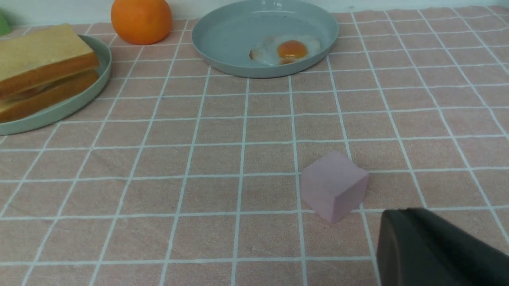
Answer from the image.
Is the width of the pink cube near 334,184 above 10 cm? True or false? false
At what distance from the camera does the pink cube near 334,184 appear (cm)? 25.1 cm
